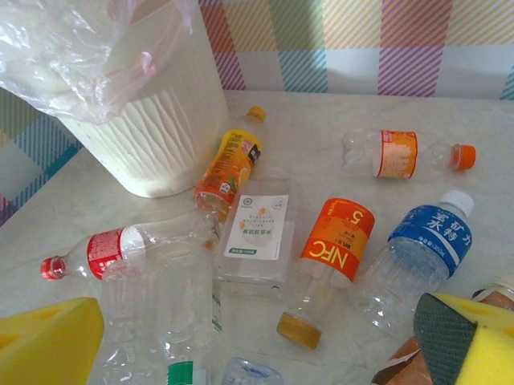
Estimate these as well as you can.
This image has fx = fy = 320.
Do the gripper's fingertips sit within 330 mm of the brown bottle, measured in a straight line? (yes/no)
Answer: Yes
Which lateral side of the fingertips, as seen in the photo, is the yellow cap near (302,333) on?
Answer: right
